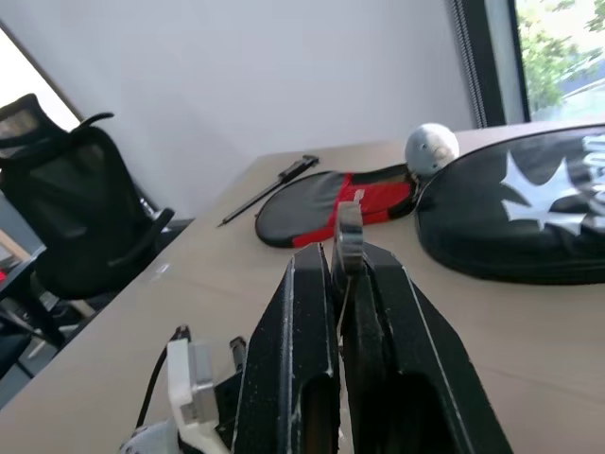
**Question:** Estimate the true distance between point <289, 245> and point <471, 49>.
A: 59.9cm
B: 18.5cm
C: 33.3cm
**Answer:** A: 59.9cm

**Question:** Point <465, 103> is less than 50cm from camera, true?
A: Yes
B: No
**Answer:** B: No

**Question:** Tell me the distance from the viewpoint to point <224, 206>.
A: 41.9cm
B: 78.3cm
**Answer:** B: 78.3cm

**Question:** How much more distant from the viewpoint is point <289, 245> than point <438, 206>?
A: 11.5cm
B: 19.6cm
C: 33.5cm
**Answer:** A: 11.5cm

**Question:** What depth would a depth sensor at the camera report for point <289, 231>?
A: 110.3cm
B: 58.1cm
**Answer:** B: 58.1cm

